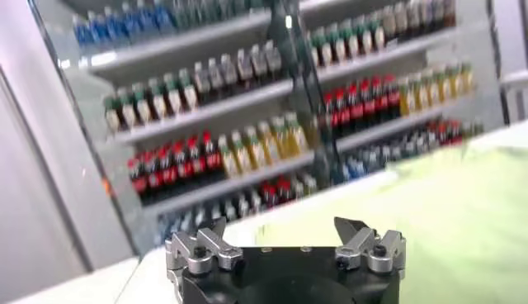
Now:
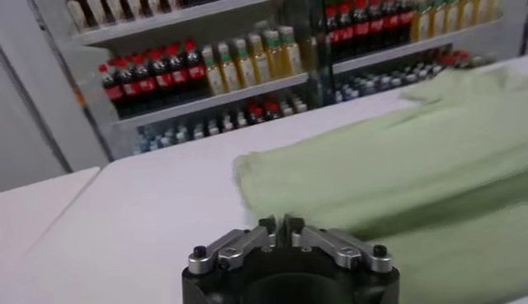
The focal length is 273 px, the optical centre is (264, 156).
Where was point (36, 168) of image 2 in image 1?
[56, 260]
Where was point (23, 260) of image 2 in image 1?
out of view
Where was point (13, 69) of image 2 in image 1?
[49, 169]
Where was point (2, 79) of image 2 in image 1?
[39, 178]
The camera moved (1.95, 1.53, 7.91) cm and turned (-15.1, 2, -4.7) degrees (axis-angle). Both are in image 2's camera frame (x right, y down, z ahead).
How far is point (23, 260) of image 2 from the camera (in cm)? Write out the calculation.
Match in image 1: out of view, so can't triangulate
Depth by eye ≈ 31.9 cm
